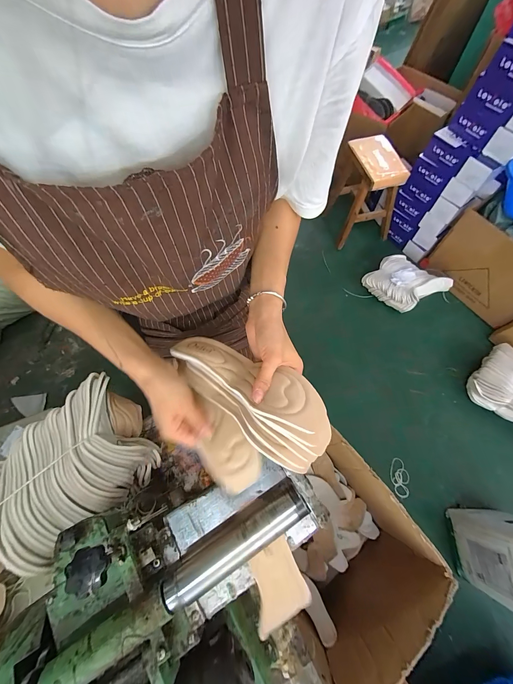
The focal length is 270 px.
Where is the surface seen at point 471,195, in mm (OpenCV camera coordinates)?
(951, -647, 1175)

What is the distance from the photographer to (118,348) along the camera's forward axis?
0.32m

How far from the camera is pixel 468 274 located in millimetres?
1388

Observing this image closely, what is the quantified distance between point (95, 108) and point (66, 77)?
0.052 feet

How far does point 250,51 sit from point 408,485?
1.47 m

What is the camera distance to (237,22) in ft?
0.48

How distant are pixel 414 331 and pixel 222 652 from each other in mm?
1468

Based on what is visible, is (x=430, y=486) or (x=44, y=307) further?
(x=430, y=486)

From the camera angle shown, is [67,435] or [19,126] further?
[67,435]

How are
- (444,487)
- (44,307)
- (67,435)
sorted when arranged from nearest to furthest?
(44,307) → (67,435) → (444,487)

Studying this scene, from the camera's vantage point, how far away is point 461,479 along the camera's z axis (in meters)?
1.15

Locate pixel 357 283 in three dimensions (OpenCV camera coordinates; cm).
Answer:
(58.9, -34.1, 155.4)

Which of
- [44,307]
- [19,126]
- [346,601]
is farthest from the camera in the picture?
[346,601]

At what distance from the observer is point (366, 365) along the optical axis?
56.55 inches

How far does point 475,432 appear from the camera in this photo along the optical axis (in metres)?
1.22

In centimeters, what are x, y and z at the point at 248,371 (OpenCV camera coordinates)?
(-1.1, 4.0, 36.4)

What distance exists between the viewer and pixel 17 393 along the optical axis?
137.7cm

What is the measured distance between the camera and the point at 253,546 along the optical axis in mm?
300

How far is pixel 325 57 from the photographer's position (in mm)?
181

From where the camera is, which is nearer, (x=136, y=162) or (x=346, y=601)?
(x=136, y=162)

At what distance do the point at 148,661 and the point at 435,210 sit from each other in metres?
1.76

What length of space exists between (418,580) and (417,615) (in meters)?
0.09

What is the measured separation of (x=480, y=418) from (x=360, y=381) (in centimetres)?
53.9
